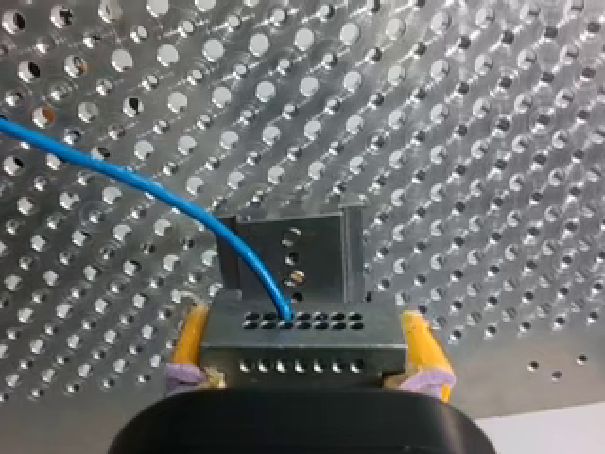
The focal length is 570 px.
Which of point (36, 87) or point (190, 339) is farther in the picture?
point (36, 87)

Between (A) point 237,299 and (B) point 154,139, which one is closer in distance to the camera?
(A) point 237,299

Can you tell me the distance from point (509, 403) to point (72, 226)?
0.273 m

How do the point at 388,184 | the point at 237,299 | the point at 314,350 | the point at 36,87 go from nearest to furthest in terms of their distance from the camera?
the point at 314,350, the point at 237,299, the point at 36,87, the point at 388,184

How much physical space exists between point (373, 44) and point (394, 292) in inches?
5.11

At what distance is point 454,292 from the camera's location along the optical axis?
1.026ft

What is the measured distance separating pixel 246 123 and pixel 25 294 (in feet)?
0.476

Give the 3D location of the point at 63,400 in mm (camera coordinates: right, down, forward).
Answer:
(-136, 99, 322)

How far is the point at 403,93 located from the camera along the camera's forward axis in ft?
0.870

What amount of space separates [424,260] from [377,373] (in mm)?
198

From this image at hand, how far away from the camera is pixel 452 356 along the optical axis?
33.1 cm

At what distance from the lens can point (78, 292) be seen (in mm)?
296

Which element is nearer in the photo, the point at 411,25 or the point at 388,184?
the point at 411,25

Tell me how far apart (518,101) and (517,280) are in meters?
0.099

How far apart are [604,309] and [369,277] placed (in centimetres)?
13.9

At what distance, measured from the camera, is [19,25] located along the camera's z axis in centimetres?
24.0

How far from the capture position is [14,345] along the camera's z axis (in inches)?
11.95

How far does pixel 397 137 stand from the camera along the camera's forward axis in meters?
0.273

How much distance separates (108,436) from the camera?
1.102 ft

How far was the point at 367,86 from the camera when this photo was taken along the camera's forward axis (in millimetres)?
262

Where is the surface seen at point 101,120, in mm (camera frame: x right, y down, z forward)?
(-91, -48, 258)

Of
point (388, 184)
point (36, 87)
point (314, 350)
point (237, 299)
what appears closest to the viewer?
point (314, 350)

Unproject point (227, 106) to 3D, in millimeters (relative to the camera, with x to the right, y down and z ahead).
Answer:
(-34, -55, 261)
